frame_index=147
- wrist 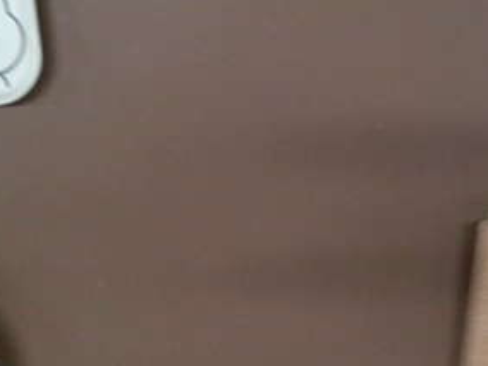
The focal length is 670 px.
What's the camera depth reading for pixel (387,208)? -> approximately 0.480 m
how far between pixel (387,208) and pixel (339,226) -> approximately 0.037 m
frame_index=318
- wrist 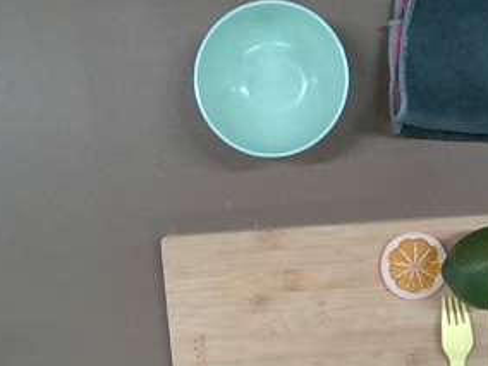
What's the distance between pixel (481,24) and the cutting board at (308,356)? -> approximately 0.314 m
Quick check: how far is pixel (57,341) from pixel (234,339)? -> approximately 0.164 m
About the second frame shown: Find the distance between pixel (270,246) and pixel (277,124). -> approximately 0.103 m
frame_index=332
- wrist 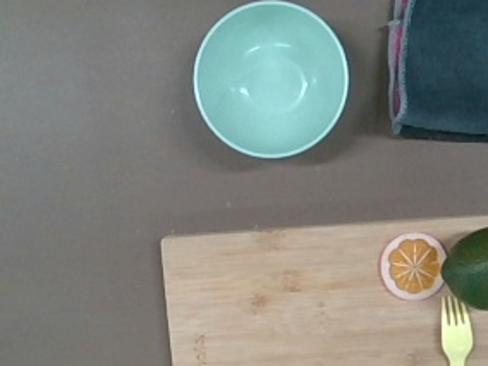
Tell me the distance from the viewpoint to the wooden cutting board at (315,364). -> approximately 0.569 m
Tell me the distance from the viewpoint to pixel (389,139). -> approximately 0.564 m
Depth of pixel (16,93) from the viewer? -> approximately 0.600 m
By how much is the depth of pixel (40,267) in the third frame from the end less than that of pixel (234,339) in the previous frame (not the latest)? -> 0.076 m
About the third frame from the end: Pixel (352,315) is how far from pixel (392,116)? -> approximately 0.154 m
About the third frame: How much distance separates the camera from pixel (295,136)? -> approximately 0.544 m
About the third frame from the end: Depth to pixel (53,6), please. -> approximately 0.456 m
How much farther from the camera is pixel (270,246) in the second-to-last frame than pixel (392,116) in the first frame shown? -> 0.103 m
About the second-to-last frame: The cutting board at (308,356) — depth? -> approximately 0.569 m
